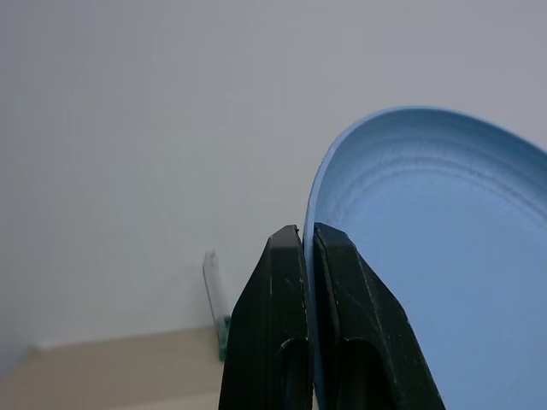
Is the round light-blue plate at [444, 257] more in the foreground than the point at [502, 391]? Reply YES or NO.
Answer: NO
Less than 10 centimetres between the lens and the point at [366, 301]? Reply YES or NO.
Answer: YES
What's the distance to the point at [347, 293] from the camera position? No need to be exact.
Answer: The camera is 7 centimetres from the point at [347, 293].
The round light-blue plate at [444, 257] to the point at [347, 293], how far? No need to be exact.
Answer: roughly 10 centimetres
